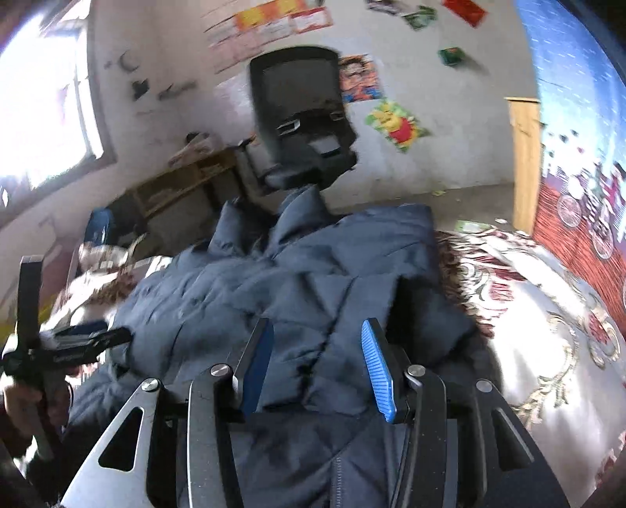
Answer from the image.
- greater camera distance (the point at (225, 80), the point at (404, 403)): The point at (225, 80).
- Distance (the point at (225, 80), the point at (464, 202)): 198 cm.
- foreground pick, the point at (269, 122) vs the point at (467, 298): The point at (467, 298).
